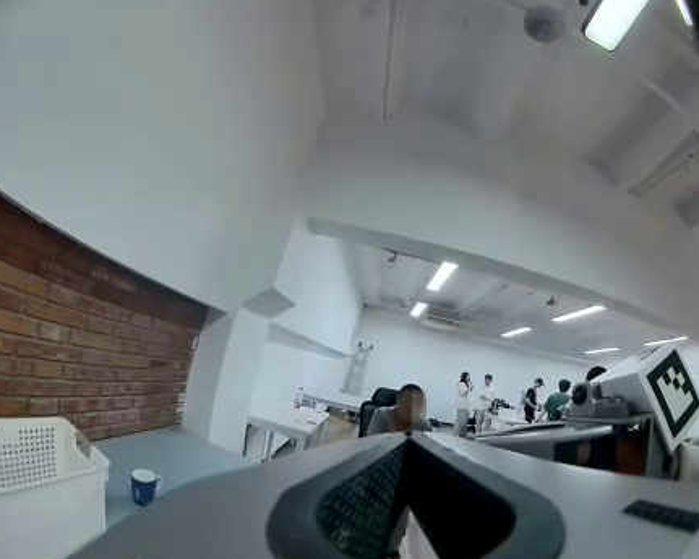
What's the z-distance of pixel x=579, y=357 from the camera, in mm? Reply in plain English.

Looking through the camera, pixel x=579, y=357 is about 3951 mm away.

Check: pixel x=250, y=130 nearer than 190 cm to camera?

Yep

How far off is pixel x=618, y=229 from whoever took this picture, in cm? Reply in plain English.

The distance from the camera to pixel x=618, y=229 is 133.0 cm.

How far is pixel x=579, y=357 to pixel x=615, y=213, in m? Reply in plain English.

Taking depth into account, pixel x=579, y=357 and pixel x=615, y=213 are 4.679 m apart.

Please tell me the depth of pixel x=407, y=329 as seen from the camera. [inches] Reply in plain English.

Pixel x=407, y=329 sits 196.2 in from the camera.

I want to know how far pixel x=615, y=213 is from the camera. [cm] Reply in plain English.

Pixel x=615, y=213 lies at roughly 138.1 cm from the camera.

